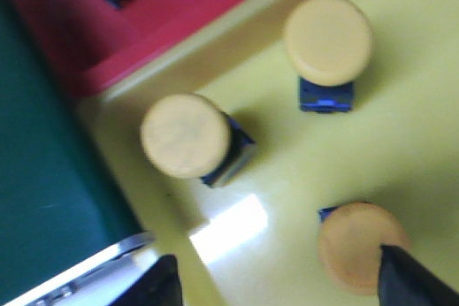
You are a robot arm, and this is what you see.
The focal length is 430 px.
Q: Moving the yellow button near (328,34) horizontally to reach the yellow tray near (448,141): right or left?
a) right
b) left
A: a) right
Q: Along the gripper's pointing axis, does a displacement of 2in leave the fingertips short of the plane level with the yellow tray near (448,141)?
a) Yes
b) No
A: a) Yes
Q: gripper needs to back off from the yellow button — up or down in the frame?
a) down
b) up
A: a) down
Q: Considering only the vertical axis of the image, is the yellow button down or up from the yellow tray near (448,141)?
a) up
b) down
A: a) up
